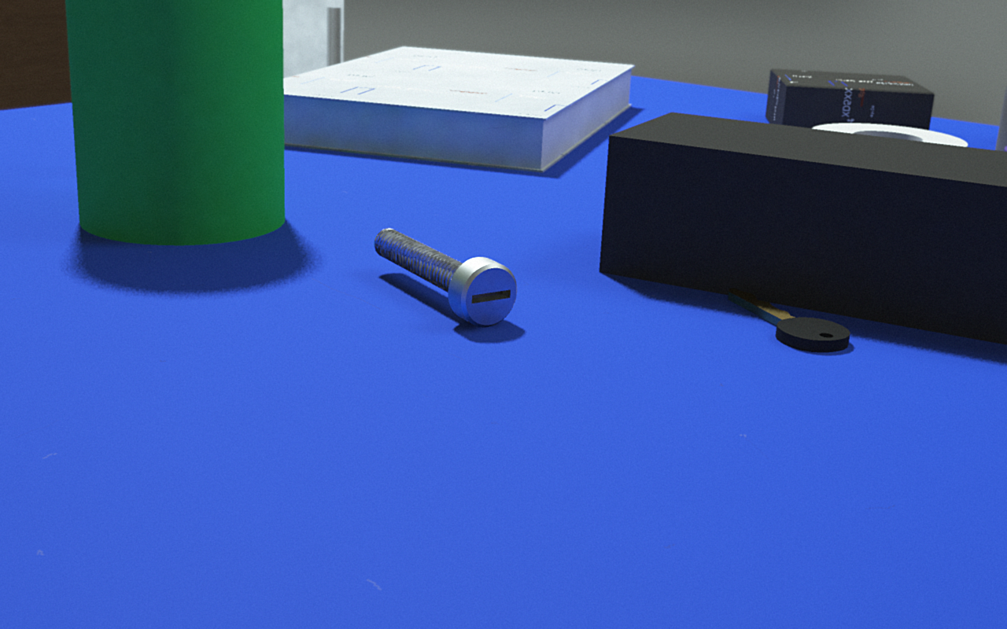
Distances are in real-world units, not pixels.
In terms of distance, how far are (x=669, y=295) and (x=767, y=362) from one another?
6.2cm

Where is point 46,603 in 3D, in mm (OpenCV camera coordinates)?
(-77, 49, 210)

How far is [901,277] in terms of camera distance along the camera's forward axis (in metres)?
0.371

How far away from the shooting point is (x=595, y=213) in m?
0.495

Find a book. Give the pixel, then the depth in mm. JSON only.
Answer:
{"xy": [455, 107], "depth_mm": 575}

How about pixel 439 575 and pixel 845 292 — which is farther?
pixel 845 292

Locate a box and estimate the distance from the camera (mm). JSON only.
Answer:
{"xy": [846, 99], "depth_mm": 671}

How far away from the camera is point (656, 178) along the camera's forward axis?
0.398 m

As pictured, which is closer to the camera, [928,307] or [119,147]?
[928,307]

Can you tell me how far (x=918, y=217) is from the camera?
36.5 centimetres

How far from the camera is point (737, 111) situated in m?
0.767

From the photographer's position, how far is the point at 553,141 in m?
0.584

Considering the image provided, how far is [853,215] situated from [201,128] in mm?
212

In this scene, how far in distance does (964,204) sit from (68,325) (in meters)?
0.255

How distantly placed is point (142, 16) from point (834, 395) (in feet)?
0.804

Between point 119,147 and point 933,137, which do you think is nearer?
point 119,147

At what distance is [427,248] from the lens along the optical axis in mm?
381

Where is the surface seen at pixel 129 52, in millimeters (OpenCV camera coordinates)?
(-121, -85, 403)

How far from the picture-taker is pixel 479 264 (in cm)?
35.1
